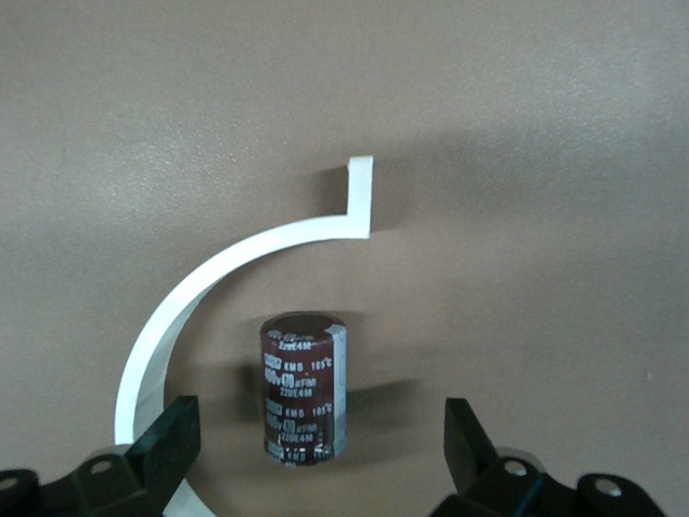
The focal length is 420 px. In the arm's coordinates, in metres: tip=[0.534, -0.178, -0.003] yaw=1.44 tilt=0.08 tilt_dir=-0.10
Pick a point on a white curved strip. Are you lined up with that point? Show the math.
White curved strip: at (190, 306)
Spot straight below the gripper: (321, 420)
Offset right in the image ≈ -0.041 m
Offset up in the image ≈ 0.052 m
Image right, in the arm's axes = (cos(yaw), sin(yaw)) = (cos(1.44), sin(1.44)) = (0.130, 0.991)
Image up, in the arm's axes = (-sin(yaw), cos(yaw)) = (-0.991, 0.130)
Move = offset right × image right + offset up × image up = -0.041 × (0.130, 0.991) + 0.052 × (-0.991, 0.130) = (-0.057, -0.034) m
Target = tip + move = (0.534, -0.178) + (-0.057, -0.034) = (0.477, -0.212) m
Length of the move = √((-0.057)² + (-0.034)²) = 0.066 m
Lined up (within 0.02 m)? 0.066 ≥ 0.02, so no
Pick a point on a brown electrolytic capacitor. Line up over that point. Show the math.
Brown electrolytic capacitor: at (306, 388)
Spot straight below the gripper: (321, 420)
Offset right in the image ≈ -0.002 m
Offset up in the image ≈ 0.026 m
Image right, in the arm's axes = (cos(yaw), sin(yaw)) = (cos(1.44), sin(1.44)) = (0.130, 0.991)
Image up, in the arm's axes = (-sin(yaw), cos(yaw)) = (-0.991, 0.130)
Move = offset right × image right + offset up × image up = -0.002 × (0.130, 0.991) + 0.026 × (-0.991, 0.130) = (-0.026, 0.001) m
Target = tip + move = (0.534, -0.178) + (-0.026, 0.001) = (0.508, -0.177) m
Length of the move = √((-0.026)² + 0.001²) = 0.026 m
Lined up before the move (within 0.02 m)? 0.026 ≥ 0.02, so no
